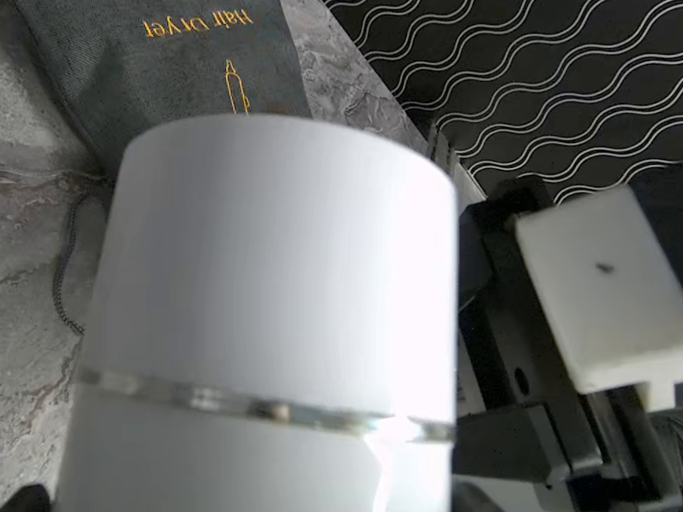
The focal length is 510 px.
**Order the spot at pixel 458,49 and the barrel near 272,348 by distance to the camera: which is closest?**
the barrel near 272,348

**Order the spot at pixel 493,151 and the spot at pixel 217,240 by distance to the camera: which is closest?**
the spot at pixel 217,240

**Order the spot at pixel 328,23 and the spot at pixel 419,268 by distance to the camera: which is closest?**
the spot at pixel 419,268

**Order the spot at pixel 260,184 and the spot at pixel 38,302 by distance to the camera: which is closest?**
the spot at pixel 260,184

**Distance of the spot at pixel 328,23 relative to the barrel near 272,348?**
55.7cm

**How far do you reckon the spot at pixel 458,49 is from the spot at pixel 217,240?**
62.3cm

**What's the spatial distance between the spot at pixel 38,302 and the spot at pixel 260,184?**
22.3cm

